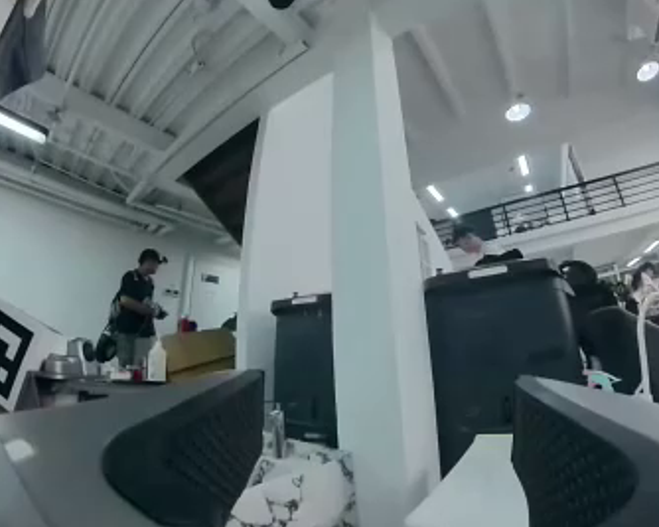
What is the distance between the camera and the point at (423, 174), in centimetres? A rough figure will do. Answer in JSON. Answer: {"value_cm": 648}
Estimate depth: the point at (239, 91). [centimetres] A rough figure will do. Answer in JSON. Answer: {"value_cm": 177}
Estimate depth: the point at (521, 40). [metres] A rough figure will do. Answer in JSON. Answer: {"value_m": 3.43}
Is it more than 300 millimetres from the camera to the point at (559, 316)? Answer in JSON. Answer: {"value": true}
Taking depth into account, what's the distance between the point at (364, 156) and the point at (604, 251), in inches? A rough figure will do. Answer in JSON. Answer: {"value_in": 233}
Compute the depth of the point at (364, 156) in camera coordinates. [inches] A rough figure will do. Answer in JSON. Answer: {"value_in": 37}
